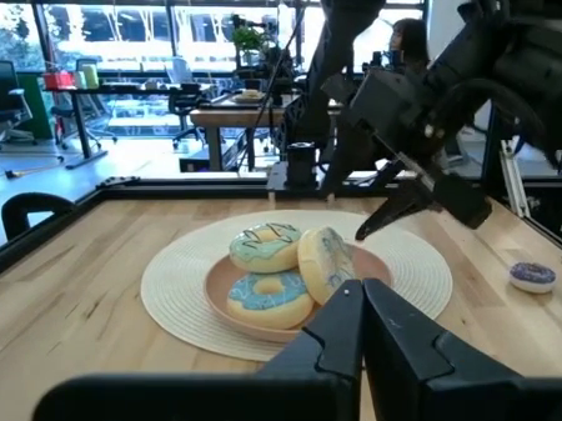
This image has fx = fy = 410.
Operator: If I'm looking through this camera, how far away is the cream donut at 322,250?
A. 37.5 cm B. 18.7 cm
Robot: A.
Operator: Determine the physical width of the pale donut at 270,304.
A. 1.8 cm B. 7.6 cm C. 15.9 cm D. 3.7 cm
Robot: B.
Operator: How far off is the pale donut at 270,304 from whoever took this picture?
A. 36.3 cm B. 78.5 cm C. 368.1 cm D. 170.0 cm
Robot: A.
